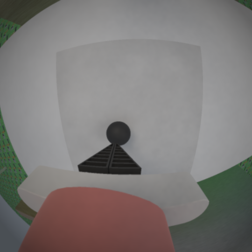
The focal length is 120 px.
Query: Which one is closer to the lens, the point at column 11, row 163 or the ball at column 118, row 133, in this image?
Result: The ball at column 118, row 133
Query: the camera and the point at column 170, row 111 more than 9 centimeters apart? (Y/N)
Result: Y
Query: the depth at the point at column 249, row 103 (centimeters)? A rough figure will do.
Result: 18 centimeters
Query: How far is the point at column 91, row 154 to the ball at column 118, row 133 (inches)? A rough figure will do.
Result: 4 inches
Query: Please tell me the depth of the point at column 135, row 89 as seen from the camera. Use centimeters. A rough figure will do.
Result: 19 centimeters
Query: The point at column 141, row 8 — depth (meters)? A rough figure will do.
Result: 0.14 meters
